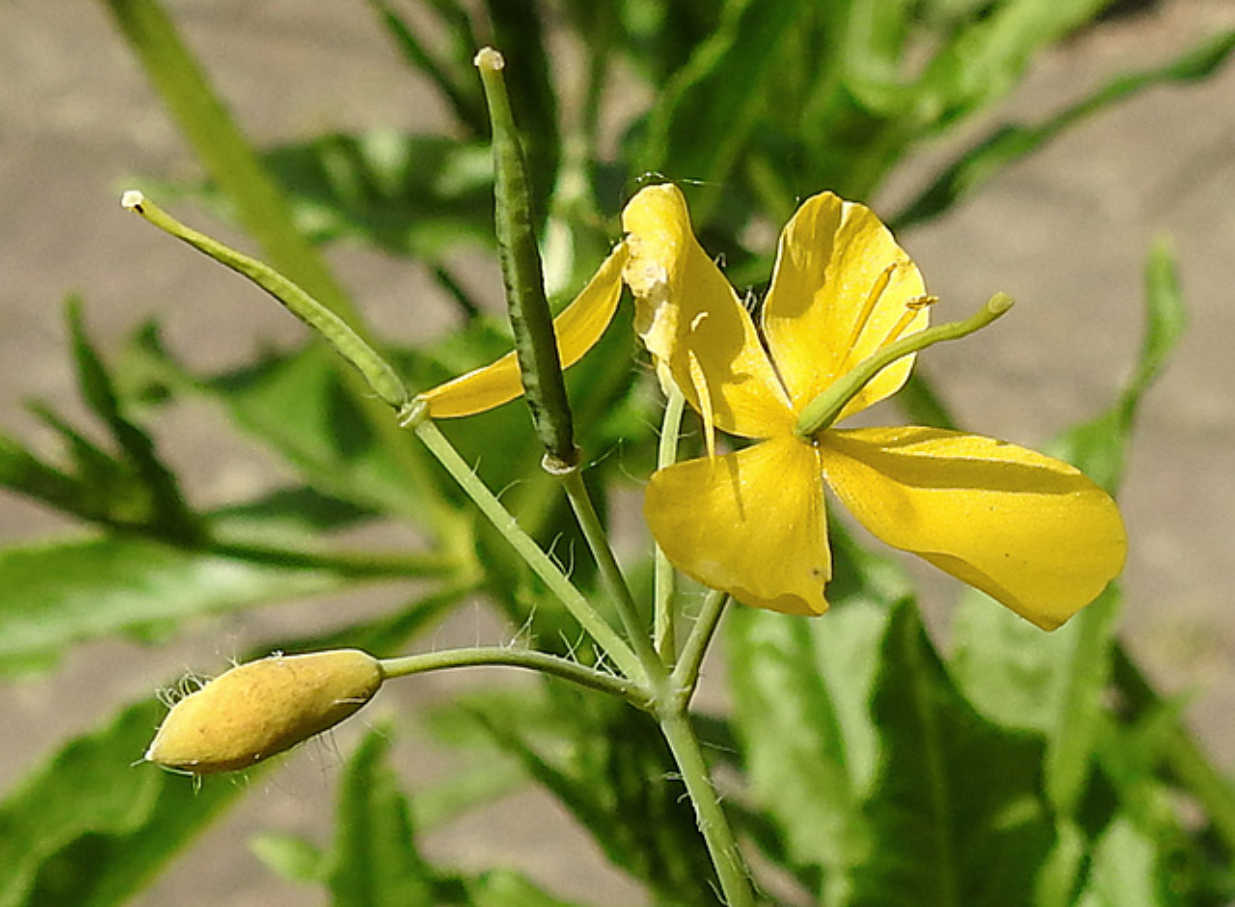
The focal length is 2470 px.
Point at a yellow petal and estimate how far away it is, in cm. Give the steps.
Pixel: (983, 514)
Edges: (821, 444), (1118, 572)
Apparent size = √((1118 - 821)² + (572 - 444)²) = 323 px
Physical size ≈ 1.2 cm
Depth = focal length · physical size / apparent size = 2470 · 1.2 / 323 = 9.2 cm
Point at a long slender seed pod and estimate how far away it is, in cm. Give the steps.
Pixel: (525, 276)
Edges: (487, 49), (560, 466)
Apparent size = √((560 - 487)² + (466 - 49)²) = 423 px
Physical size ≈ 1.4 cm
Depth = focal length · physical size / apparent size = 2470 · 1.4 / 423 = 8.2 cm
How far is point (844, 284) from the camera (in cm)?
10.2
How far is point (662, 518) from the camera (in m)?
0.088
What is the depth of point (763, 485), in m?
0.092
